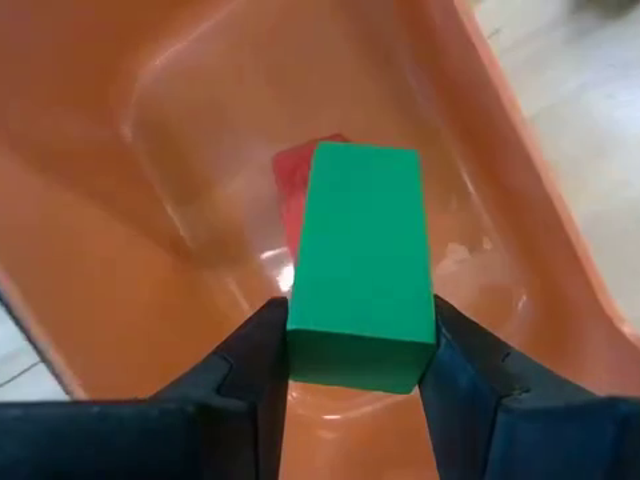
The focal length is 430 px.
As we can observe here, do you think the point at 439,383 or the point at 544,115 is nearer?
the point at 439,383

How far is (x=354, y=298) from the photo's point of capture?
0.091 m

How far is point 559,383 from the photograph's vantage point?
0.214ft

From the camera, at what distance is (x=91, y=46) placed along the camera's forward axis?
145 mm

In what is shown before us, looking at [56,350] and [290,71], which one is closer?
[56,350]

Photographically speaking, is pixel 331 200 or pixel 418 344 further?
pixel 331 200

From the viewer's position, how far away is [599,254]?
16.7cm

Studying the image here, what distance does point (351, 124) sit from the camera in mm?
169

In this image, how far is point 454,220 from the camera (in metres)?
0.171

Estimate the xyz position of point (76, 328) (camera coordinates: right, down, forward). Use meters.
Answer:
(-0.072, 0.026, 0.126)

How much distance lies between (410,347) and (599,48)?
135 millimetres

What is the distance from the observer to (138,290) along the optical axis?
15.1 cm

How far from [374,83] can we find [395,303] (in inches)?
4.09

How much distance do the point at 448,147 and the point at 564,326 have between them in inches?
3.13

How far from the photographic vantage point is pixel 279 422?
8.7 cm

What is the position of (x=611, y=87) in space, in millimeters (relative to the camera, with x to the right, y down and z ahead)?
(103, -54, 153)

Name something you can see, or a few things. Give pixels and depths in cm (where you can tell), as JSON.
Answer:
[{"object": "red block", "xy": [298, 168]}, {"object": "long green block", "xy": [363, 260], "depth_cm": 9.7}]
